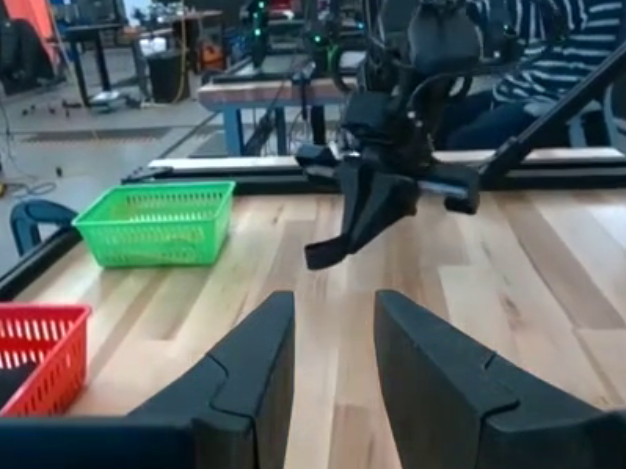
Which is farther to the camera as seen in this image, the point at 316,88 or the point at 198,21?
the point at 198,21

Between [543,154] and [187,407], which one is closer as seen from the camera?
[187,407]

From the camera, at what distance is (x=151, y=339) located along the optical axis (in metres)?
0.413

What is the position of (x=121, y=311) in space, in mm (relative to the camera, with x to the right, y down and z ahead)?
(-173, 69, 452)

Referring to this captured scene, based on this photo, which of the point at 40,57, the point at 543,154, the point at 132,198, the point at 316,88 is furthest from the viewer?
the point at 40,57

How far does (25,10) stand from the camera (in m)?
4.347

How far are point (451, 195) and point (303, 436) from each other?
0.249m

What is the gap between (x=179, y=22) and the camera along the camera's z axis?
16.475ft

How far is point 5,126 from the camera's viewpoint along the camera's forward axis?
4713 millimetres

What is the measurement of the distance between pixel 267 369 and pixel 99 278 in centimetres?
49.0

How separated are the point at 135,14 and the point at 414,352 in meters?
5.509

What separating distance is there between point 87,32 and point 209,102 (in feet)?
12.394

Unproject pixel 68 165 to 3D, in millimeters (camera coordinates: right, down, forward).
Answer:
(-1987, -561, 4027)

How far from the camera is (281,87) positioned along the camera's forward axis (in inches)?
66.16

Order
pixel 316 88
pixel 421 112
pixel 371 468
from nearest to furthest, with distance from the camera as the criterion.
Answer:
pixel 371 468
pixel 421 112
pixel 316 88

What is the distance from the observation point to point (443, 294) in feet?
1.488

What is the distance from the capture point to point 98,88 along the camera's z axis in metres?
5.499

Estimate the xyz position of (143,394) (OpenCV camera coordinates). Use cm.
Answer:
(-12.0, 11.3, 35.4)

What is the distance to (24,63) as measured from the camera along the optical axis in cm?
440.3

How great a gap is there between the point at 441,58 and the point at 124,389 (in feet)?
1.183

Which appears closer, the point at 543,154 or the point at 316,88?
the point at 543,154

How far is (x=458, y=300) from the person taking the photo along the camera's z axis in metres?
0.442

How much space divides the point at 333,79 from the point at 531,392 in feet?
5.550
